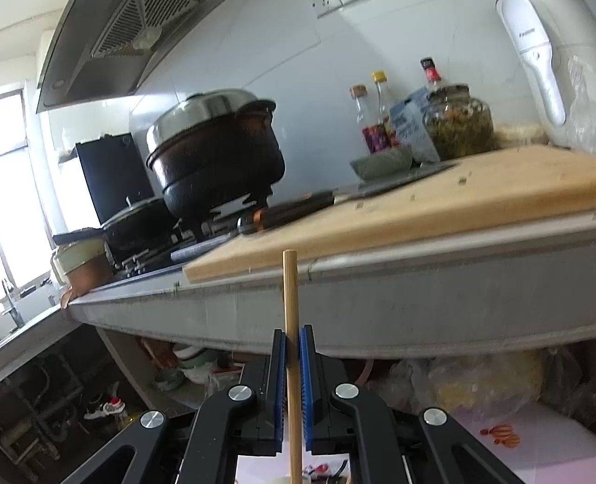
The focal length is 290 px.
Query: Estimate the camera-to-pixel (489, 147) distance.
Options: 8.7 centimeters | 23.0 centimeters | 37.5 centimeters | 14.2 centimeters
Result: 37.5 centimeters
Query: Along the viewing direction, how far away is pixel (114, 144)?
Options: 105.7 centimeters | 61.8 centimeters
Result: 105.7 centimeters
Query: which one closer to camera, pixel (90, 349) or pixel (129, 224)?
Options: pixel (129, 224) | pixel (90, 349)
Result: pixel (129, 224)
